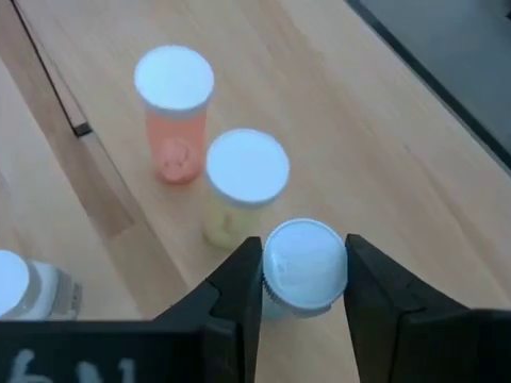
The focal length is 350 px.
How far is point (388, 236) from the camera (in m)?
0.178
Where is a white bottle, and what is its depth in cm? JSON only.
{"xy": [5, 287], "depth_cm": 19.1}
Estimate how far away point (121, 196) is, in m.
0.312
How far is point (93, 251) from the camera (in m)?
0.287
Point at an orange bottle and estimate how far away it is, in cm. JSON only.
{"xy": [174, 70], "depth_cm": 11.9}
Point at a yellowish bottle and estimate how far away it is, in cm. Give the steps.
Pixel: (247, 159)
Edges: (210, 187), (282, 190)
Span in the image = sqrt((282 - 210)^2 + (190 - 187)^2) = 72 px
Actual span ≈ 2.3 cm
Depth = focal length * actual span / span in the image = 350 * 2.3 / 72 = 11.2 cm
